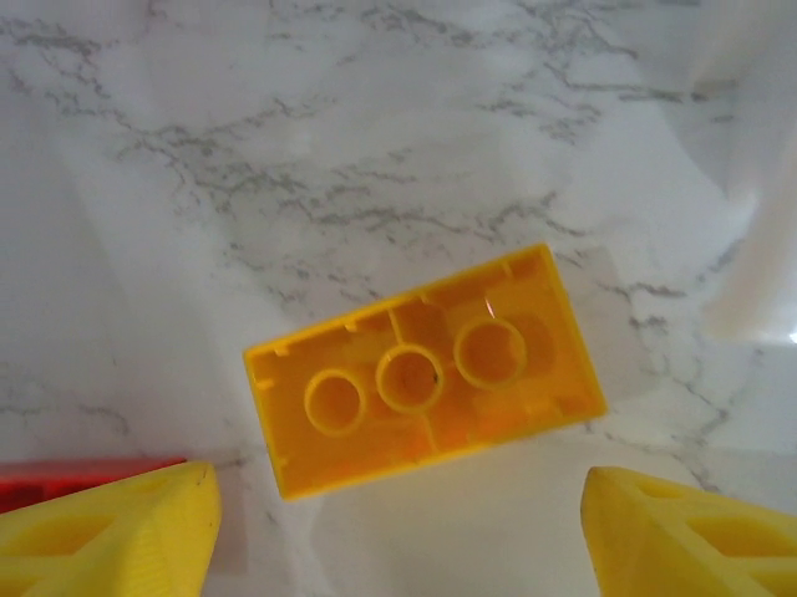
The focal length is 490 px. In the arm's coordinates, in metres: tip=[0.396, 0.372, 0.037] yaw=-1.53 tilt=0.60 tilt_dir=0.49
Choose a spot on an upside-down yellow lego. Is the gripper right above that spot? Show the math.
Upside-down yellow lego: at (425, 370)
Going straight down, the gripper lands at: (426, 468)
Gap right in the image ≈ 0.005 m
Gap up in the image ≈ 0.023 m
Image right, in the arm's axes = (cos(yaw), sin(yaw)) = (cos(-1.53), sin(-1.53)) = (0.041, -0.999)
Image up, in the arm's axes = (-sin(yaw), cos(yaw)) = (0.999, 0.041)
Move = gap right × image right + gap up × image up = 0.005 × (0.041, -0.999) + 0.023 × (0.999, 0.041) = (0.023, -0.004) m
Target = tip + move = (0.396, 0.372) + (0.023, -0.004) = (0.419, 0.368) m
Length of the move = √(0.023² + (-0.004)²) = 0.023 m
Lined up (within 0.02 m)? 0.023 ≥ 0.02, so no
